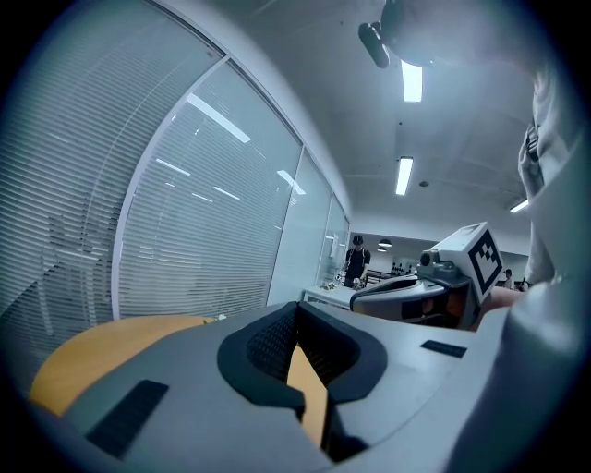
The direct distance between the standing person seen at x=357, y=259 and the spot at pixel x=291, y=250 works out to 1.76 meters.
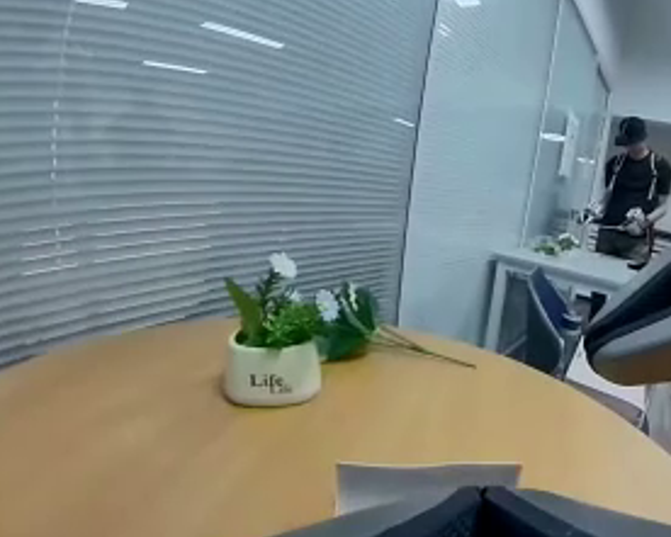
The direct distance between the pale slab seen at x=409, y=479 and the spot at pixel x=536, y=229 works out to 2.30 meters.
